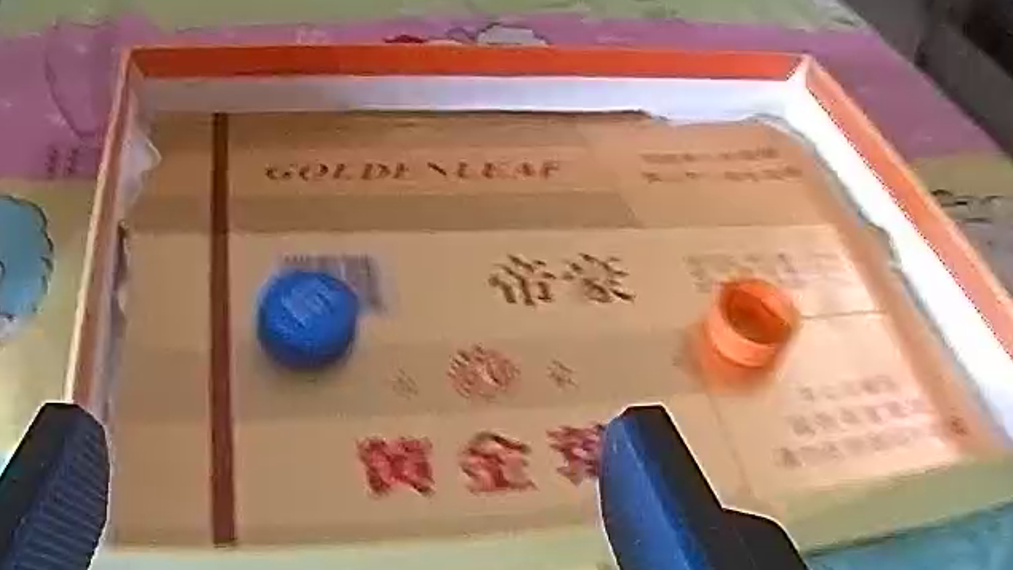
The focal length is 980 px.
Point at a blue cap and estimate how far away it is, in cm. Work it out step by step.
Position in the image: (303, 314)
Endpoints: (256, 314), (356, 326)
Apparent size = sqrt((356 - 256)**2 + (326 - 314)**2) = 101 px
True size ~ 2.9 cm
Distance = focal length * true size / apparent size = 980 * 2.9 / 101 = 28.1 cm
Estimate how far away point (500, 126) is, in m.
0.407
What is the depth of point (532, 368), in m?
0.293
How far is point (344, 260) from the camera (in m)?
0.323
